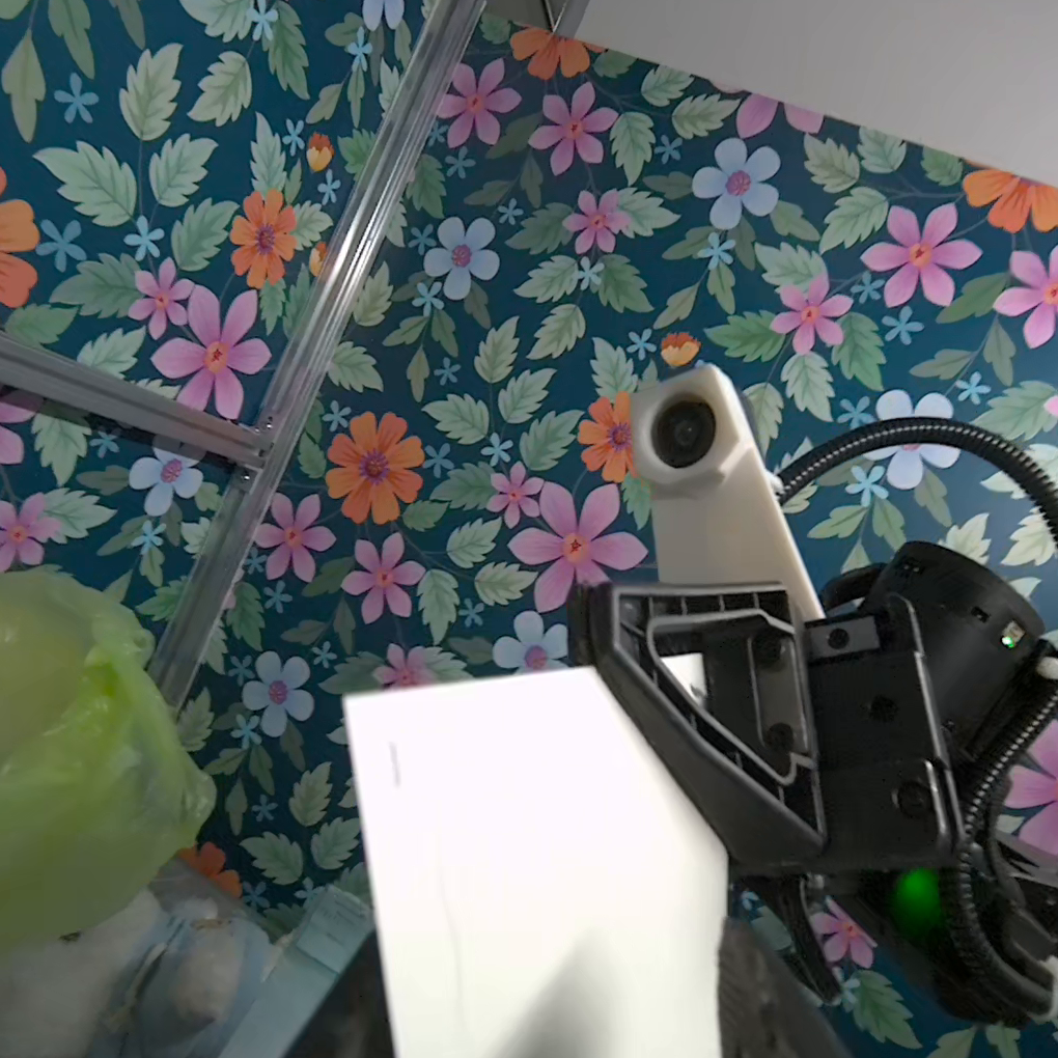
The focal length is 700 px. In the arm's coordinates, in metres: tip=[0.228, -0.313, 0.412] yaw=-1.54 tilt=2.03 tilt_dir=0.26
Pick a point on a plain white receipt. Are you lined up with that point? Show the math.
Plain white receipt: at (538, 906)
Going straight down, the gripper lands at: (555, 1003)
Error right in the image ≈ -0.007 m
Error up in the image ≈ 0.004 m
Image right, in the arm's axes = (cos(yaw), sin(yaw)) = (cos(-1.54), sin(-1.54)) = (0.031, -1.000)
Image up, in the arm's axes = (-sin(yaw), cos(yaw)) = (1.000, 0.031)
Move = error right * image right + error up * image up = -0.007 * (0.031, -1.000) + 0.004 * (1.000, 0.031) = (0.004, 0.007) m
Target = tip + move = (0.228, -0.313) + (0.004, 0.007) = (0.232, -0.306) m
Distance to move = sqrt(0.004^2 + 0.007^2) = 0.008 m
Lined up (within 0.02 m)? 0.008 < 0.02, so yes
